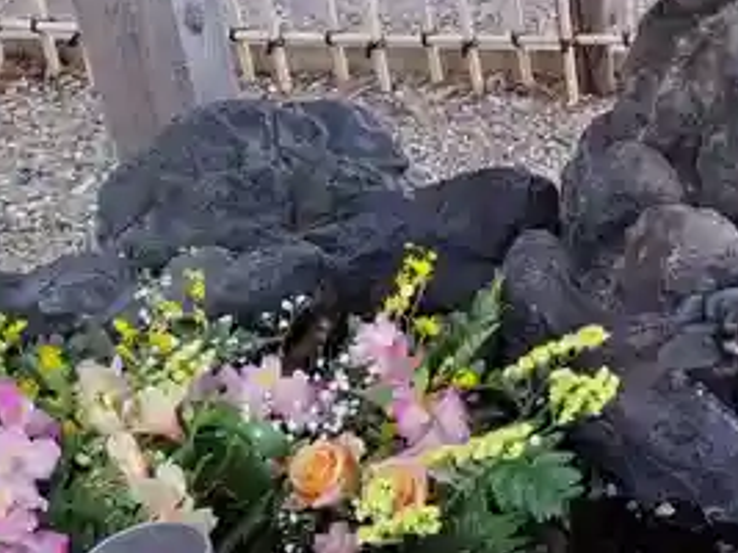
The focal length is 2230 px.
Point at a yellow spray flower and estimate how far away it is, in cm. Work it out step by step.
Position in the image: (556, 352)
Endpoints: (504, 377), (603, 330)
Size in the image = √((603 - 504)² + (377 - 330)²) = 110 px
Actual size ≈ 8.6 cm
Distance from the camera = focal length · actual size / size in the image = 2230 · 8.6 / 110 = 174.3 cm
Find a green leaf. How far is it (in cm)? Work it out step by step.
Position in the image: (534, 485)
Endpoints: (487, 488), (581, 482)
Size in the image = √((581 - 487)² + (488 - 482)²) = 94 px
Actual size ≈ 7.2 cm
Distance from the camera = focal length · actual size / size in the image = 2230 · 7.2 / 94 = 170.8 cm
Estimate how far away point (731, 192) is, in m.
1.807
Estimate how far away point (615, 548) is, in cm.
178.6
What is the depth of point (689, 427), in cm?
171.6
